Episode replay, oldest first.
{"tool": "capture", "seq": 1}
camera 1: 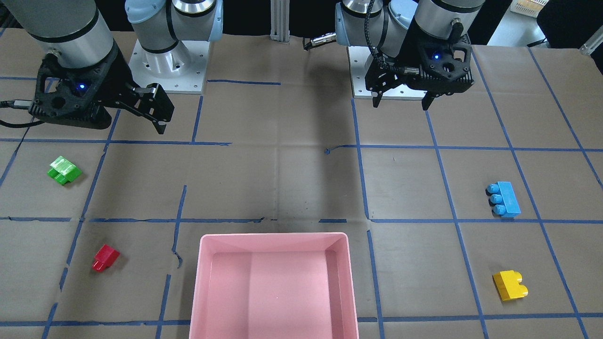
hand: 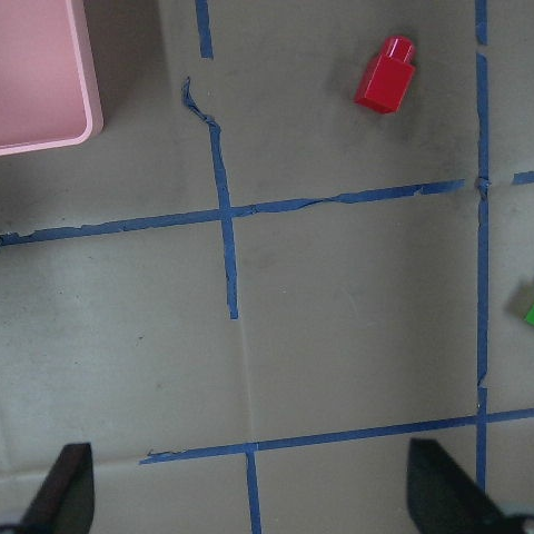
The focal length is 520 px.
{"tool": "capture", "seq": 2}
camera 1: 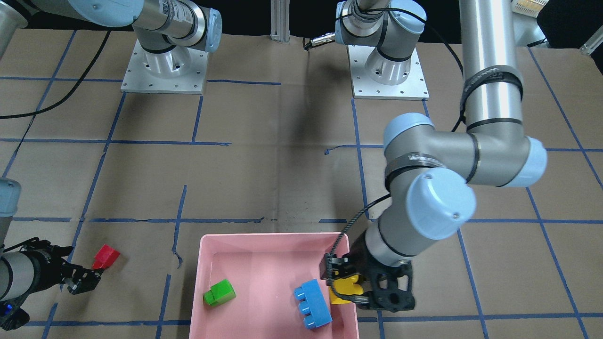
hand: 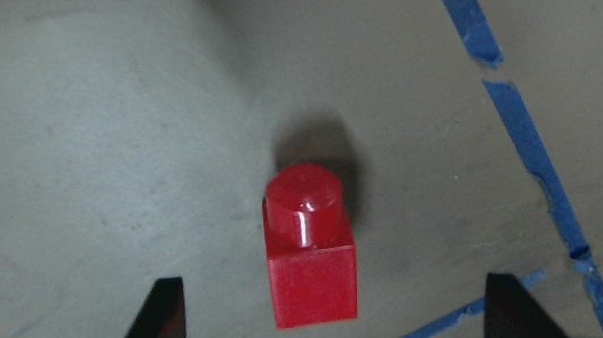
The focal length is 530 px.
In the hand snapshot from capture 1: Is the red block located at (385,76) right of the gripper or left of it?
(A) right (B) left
A

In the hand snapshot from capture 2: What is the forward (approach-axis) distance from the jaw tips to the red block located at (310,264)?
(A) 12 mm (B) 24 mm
B

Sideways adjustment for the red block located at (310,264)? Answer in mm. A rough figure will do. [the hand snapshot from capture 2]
left: 6 mm

